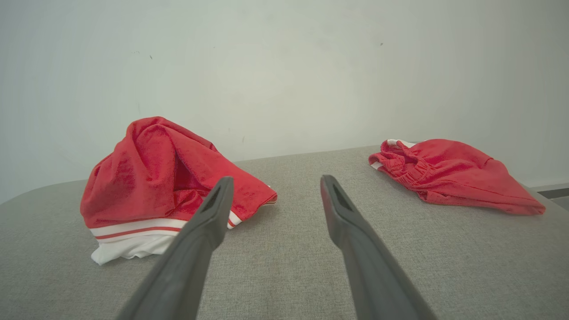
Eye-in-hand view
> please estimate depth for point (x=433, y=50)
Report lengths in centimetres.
52.2
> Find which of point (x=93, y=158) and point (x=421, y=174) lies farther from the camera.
point (x=93, y=158)
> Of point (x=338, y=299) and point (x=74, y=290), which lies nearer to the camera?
point (x=338, y=299)
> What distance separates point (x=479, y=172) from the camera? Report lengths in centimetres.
27.9
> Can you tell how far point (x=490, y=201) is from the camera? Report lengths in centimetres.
25.1
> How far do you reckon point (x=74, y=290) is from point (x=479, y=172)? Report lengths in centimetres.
50.7
